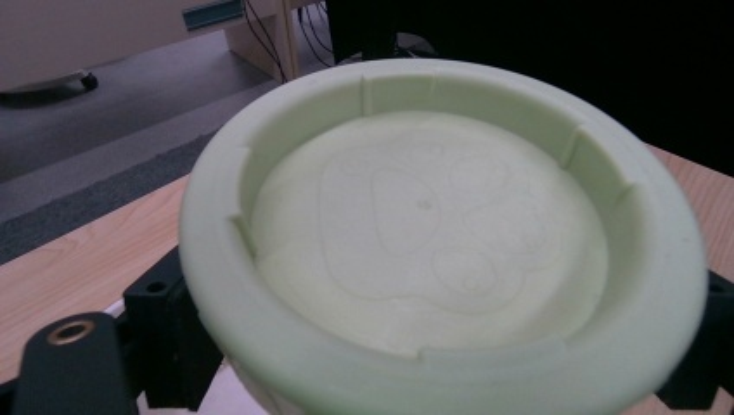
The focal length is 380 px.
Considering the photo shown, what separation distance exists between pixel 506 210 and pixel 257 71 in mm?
1895

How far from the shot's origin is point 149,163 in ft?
4.33

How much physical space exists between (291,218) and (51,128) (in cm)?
185.1

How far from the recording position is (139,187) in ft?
4.04

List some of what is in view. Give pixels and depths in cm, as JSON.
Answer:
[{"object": "lid", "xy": [433, 234], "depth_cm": 8.4}]

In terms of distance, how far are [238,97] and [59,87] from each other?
814mm

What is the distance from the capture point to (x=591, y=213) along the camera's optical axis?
0.283 ft

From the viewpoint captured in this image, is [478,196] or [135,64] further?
[135,64]

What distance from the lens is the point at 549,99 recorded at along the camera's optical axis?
0.319 feet

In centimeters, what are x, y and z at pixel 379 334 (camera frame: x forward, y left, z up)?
(6.8, -0.2, -2.3)

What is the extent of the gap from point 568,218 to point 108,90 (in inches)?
79.90

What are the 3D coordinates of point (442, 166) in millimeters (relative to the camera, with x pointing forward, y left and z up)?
(97, -19, 11)

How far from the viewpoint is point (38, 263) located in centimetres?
30.1

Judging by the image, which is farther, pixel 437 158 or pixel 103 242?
pixel 103 242

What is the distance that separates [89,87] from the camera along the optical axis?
5.409ft

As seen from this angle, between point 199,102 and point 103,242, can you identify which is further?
point 199,102

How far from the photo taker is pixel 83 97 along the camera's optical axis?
160.6cm

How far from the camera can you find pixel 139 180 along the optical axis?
1.25 metres
